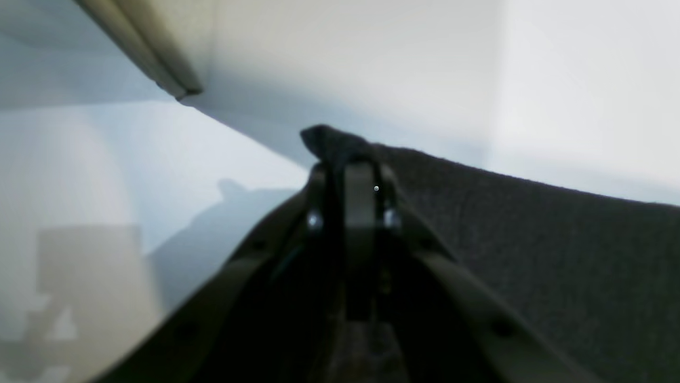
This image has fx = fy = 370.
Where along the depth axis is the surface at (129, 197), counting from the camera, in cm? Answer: 20.5
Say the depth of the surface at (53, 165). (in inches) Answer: 8.0
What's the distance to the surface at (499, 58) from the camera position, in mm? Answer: 229
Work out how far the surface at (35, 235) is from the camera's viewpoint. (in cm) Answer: 20.0
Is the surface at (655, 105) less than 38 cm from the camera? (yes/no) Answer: yes
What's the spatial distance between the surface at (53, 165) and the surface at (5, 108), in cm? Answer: 4.1
